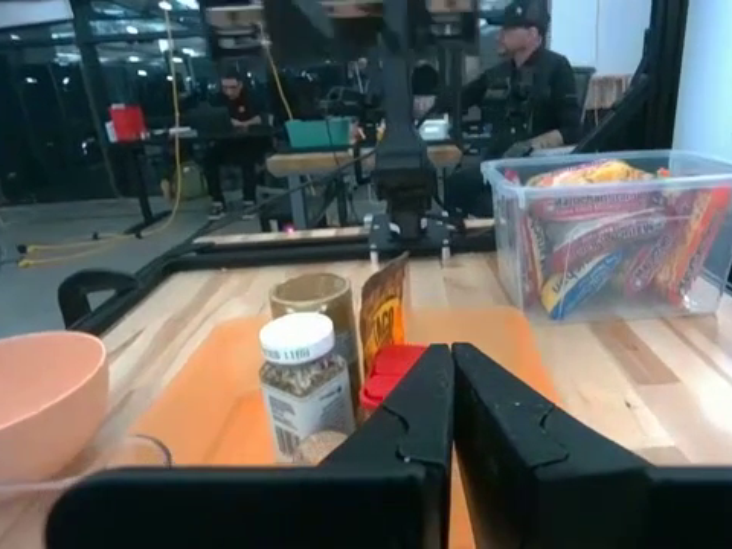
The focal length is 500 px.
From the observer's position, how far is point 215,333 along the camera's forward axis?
1.326ft

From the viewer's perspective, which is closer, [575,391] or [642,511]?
[642,511]

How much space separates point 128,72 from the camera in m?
4.42

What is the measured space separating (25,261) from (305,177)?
9.296 feet

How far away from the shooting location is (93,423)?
36.4cm

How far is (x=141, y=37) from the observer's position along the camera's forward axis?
4.32 m

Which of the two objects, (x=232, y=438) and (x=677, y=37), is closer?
(x=232, y=438)

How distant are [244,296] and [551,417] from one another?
62.8cm

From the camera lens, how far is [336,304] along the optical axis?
0.34 m

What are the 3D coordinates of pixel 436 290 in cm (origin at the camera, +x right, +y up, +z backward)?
(9.1, -2.1, -62.2)

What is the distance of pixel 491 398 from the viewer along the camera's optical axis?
0.248ft

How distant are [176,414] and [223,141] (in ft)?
13.29

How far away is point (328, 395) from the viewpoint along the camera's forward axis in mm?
307

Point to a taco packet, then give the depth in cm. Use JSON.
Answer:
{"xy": [385, 311], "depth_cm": 36.0}

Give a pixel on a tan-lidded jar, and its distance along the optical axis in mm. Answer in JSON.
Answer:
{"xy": [313, 307], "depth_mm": 334}

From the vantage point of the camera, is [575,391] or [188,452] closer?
[188,452]

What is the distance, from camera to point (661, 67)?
2.065 ft

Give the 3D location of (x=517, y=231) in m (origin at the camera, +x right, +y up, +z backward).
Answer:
(0.149, 0.042, -0.473)

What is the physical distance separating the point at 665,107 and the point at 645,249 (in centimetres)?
29.6
